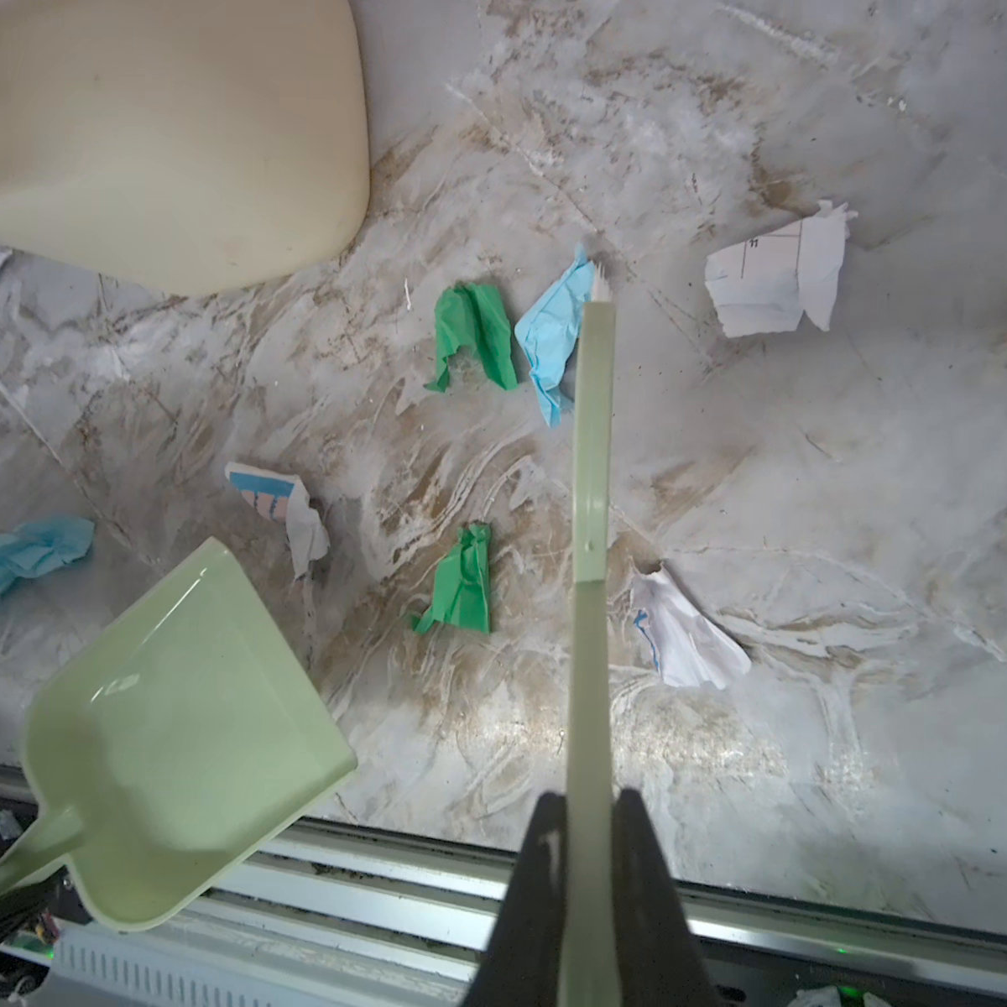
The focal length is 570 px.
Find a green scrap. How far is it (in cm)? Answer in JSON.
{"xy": [470, 316], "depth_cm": 31.4}
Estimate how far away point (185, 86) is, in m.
0.232
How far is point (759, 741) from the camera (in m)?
0.283
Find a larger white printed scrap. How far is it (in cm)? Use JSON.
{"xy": [772, 278], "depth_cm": 26.3}
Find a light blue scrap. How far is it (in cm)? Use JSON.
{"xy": [548, 326], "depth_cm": 29.1}
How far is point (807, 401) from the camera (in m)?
0.278
